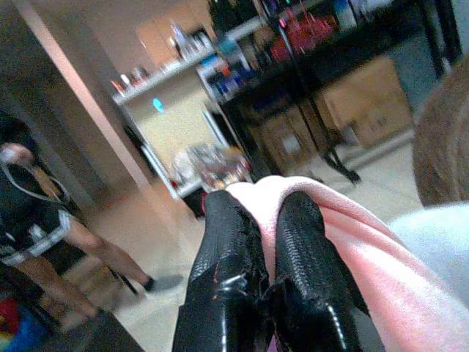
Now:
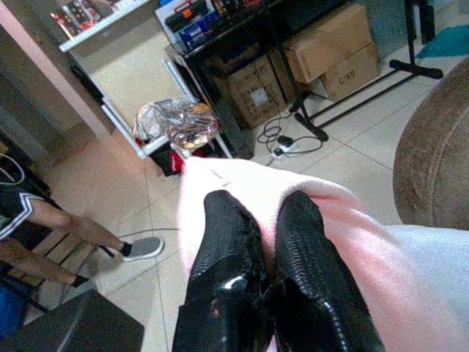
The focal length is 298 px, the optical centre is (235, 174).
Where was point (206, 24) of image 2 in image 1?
[241, 79]
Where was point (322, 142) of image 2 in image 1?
[353, 183]
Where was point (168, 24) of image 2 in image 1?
[208, 81]
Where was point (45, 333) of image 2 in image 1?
[56, 351]
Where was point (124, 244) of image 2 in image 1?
[149, 280]
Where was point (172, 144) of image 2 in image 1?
[204, 186]
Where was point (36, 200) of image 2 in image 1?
[72, 222]
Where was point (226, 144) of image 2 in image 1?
hidden
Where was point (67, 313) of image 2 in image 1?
[80, 332]
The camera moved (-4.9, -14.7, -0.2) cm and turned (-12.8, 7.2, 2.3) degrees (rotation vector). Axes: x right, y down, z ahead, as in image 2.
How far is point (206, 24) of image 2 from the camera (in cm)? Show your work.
Same point in image 1: (241, 79)
Lens distortion: small
Without the rotation = (241, 79) rotated by (12.8, -7.2, -2.3) degrees = (196, -2)
Shift in y = -2 − 24 = -26 px
Pixels from centre = -2 − 174 = -176 px
Depth = (focal length × move down − pixels from centre × move ahead) ÷ shift = (298 × (-14.7) − (-176) × (-0.2)) ÷ (-26) = (-4380.6 − 35.2) ÷ (-26) = -4415.8 ÷ (-26) = 169.8 cm
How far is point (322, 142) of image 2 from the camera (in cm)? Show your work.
Same point in image 1: (353, 183)
Lens distortion: small
Without the rotation = (353, 183) rotated by (12.8, -7.2, -2.3) degrees = (312, 113)
Shift in y = 113 − 142 = -29 px
Pixels from centre = 113 − 174 = -61 px
Depth = (focal length × move down − pixels from centre × move ahead) ÷ shift = (298 × (-14.7) − (-61) × (-0.2)) ÷ (-29) = (-4380.6 − 12.2) ÷ (-29) = -4392.8 ÷ (-29) = 151.5 cm
